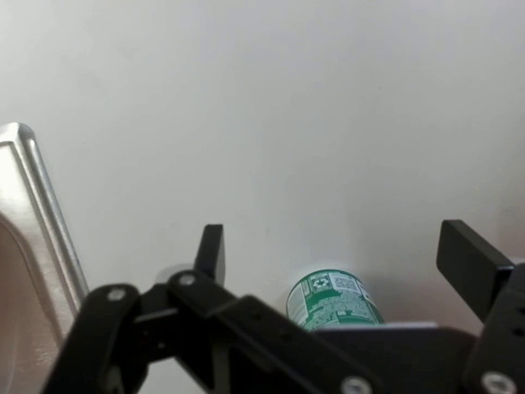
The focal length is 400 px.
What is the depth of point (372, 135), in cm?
24.4
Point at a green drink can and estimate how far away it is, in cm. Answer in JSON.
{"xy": [329, 300], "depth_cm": 23.1}
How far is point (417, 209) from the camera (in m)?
0.257
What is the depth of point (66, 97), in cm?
23.8
